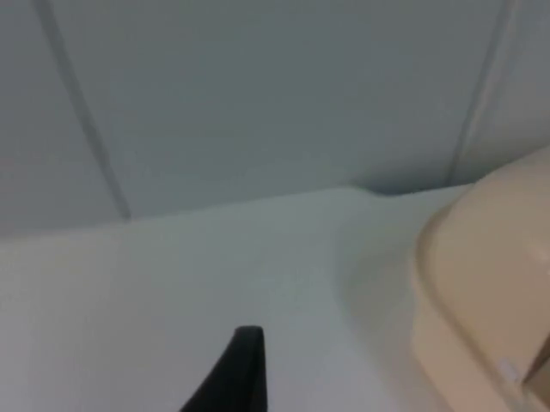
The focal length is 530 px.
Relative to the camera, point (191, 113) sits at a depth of 538 millimeters.
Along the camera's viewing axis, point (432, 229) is 436 millimeters out.
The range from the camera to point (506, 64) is 551 millimeters.
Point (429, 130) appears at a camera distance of 612 millimeters.
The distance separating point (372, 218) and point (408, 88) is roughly 151 millimeters.
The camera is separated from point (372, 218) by 615 millimeters.
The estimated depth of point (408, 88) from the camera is 559 millimeters.
